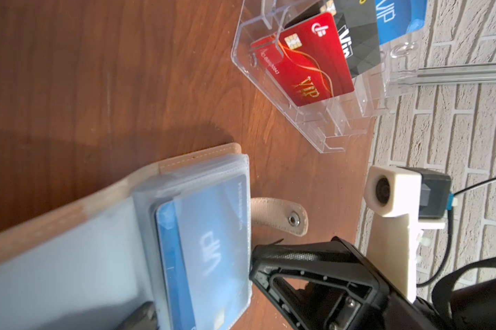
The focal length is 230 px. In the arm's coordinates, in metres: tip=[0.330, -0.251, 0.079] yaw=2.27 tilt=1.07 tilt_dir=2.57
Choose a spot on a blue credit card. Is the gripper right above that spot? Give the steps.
Blue credit card: pixel (203, 220)
Going straight down, the gripper lands at: (203, 276)
Error right in the image: about 0.003 m
Error up in the image: about 0.026 m
Image right, in the arm's axes = (cos(yaw), sin(yaw)) = (cos(2.27), sin(2.27)) = (-0.644, 0.765)
Image up, in the arm's axes = (-sin(yaw), cos(yaw)) = (-0.765, -0.644)
Move = error right * image right + error up * image up = 0.003 * (-0.644, 0.765) + 0.026 * (-0.765, -0.644) = (-0.022, -0.014) m
New position = tip + move = (0.330, -0.251) + (-0.022, -0.014) = (0.308, -0.265) m
Length of the move = sqrt((-0.022)^2 + (-0.014)^2) = 0.026 m
Lined up (within 0.02 m)? 0.026 >= 0.02, so no
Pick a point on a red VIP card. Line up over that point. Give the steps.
Red VIP card: pixel (307, 66)
Going straight down, the gripper lands at: (203, 276)
Error right in the image: about 0.103 m
Error up in the image: about 0.108 m
Image right, in the arm's axes = (cos(yaw), sin(yaw)) = (cos(2.27), sin(2.27)) = (-0.644, 0.765)
Image up, in the arm's axes = (-sin(yaw), cos(yaw)) = (-0.765, -0.644)
Move = error right * image right + error up * image up = 0.103 * (-0.644, 0.765) + 0.108 * (-0.765, -0.644) = (-0.149, 0.009) m
New position = tip + move = (0.330, -0.251) + (-0.149, 0.009) = (0.181, -0.242) m
Length of the move = sqrt((-0.149)^2 + 0.009^2) = 0.149 m
Already lined up (within 0.02 m)? 0.149 >= 0.02, so no
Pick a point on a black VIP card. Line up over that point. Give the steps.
Black VIP card: pixel (349, 1)
Going straight down, the gripper lands at: (203, 276)
Error right in the image: about 0.091 m
Error up in the image: about 0.138 m
Image right, in the arm's axes = (cos(yaw), sin(yaw)) = (cos(2.27), sin(2.27)) = (-0.644, 0.765)
Image up, in the arm's axes = (-sin(yaw), cos(yaw)) = (-0.765, -0.644)
Move = error right * image right + error up * image up = 0.091 * (-0.644, 0.765) + 0.138 * (-0.765, -0.644) = (-0.164, -0.019) m
New position = tip + move = (0.330, -0.251) + (-0.164, -0.019) = (0.166, -0.270) m
Length of the move = sqrt((-0.164)^2 + (-0.019)^2) = 0.165 m
Already lined up (within 0.02 m)? 0.165 >= 0.02, so no
